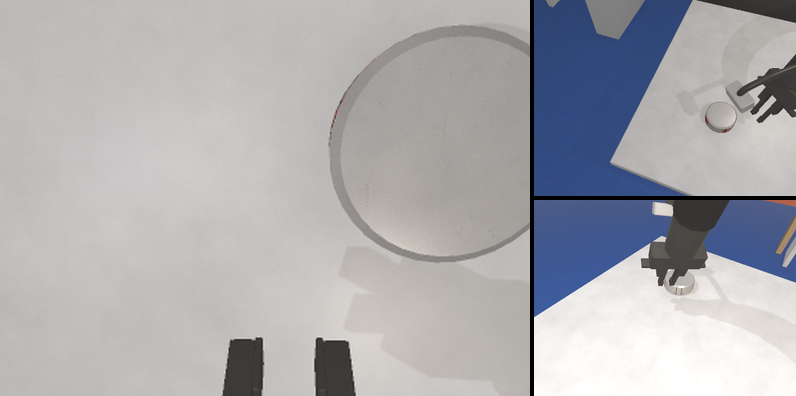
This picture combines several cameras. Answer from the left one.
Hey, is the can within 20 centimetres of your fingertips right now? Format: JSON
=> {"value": true}
